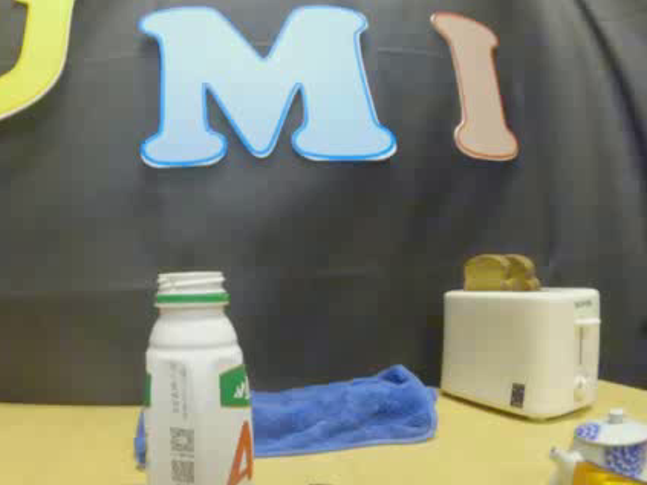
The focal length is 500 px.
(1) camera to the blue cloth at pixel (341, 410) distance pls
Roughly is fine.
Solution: Estimated at 51 centimeters.
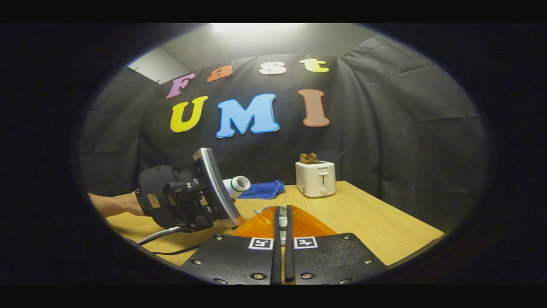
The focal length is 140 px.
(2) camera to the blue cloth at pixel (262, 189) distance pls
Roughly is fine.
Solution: Estimated at 59 centimeters.
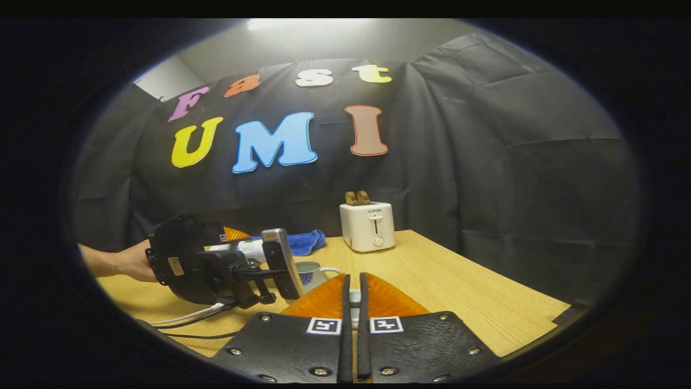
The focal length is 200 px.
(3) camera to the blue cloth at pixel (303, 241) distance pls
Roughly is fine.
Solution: Estimated at 58 centimeters.
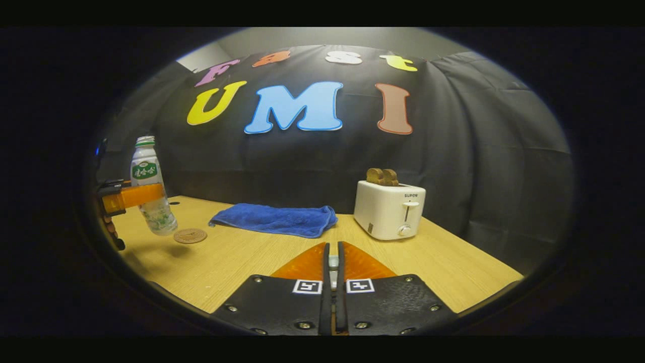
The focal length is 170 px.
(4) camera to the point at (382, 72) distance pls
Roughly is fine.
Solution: Estimated at 53 centimeters.
